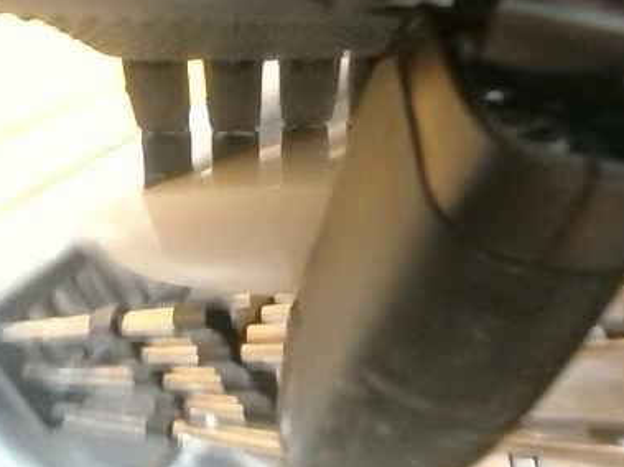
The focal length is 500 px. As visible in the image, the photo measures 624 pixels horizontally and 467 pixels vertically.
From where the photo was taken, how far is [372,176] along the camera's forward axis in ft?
0.21

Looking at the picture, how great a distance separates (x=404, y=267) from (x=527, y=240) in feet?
0.05

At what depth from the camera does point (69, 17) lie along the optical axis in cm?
6.3

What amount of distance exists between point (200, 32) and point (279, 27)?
1.1cm

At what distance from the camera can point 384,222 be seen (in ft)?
0.21

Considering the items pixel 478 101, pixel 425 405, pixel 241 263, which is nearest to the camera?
pixel 478 101

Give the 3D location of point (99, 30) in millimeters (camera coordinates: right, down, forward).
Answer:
(-30, -29, 67)

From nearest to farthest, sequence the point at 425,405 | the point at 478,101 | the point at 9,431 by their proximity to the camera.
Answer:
1. the point at 478,101
2. the point at 425,405
3. the point at 9,431

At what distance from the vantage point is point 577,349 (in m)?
0.07

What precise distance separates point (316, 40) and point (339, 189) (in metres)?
0.02

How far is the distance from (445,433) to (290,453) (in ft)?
0.11

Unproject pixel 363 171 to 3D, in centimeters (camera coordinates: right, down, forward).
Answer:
(0.7, -0.8, 6.6)

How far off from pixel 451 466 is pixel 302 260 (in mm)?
44

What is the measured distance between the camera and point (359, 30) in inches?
2.46

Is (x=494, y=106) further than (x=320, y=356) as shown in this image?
No

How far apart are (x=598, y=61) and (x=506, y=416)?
0.05 meters

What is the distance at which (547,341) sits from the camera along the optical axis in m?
0.07

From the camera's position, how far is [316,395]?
88mm

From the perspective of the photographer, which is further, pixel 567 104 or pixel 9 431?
pixel 9 431

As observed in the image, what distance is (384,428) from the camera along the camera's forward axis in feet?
0.28

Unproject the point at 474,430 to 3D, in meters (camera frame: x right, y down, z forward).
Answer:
(0.025, 0.030, 0.082)

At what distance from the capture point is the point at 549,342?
68 millimetres
